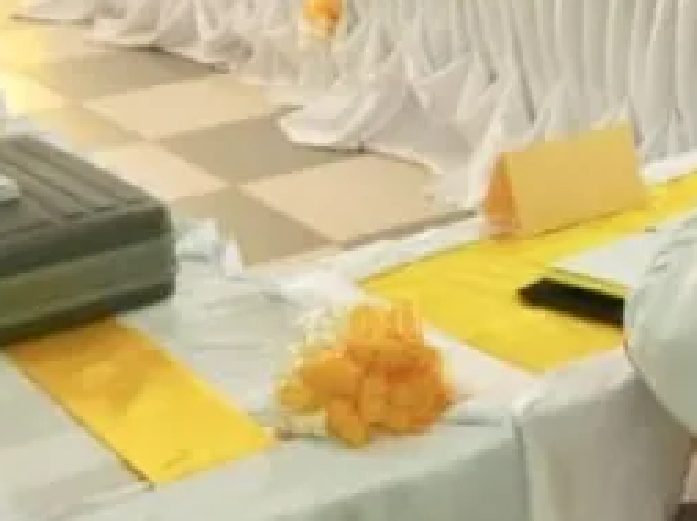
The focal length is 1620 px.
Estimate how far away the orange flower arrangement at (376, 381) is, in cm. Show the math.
Edge pixels: (275, 396), (456, 395)
Actual size: about 15.8 cm
Apparent size = sqrt((456 - 275)^2 + (396 - 395)^2) = 181 px
Distance = focal length * actual size / apparent size = 1620 * 15.8 / 181 = 141.4 cm
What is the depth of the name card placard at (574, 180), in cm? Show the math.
Edge pixels: (482, 202), (641, 160)
Actual size: about 18.9 cm
Apparent size = sqrt((641 - 482)^2 + (202 - 160)^2) = 164 px
Distance = focal length * actual size / apparent size = 1620 * 18.9 / 164 = 186.7 cm
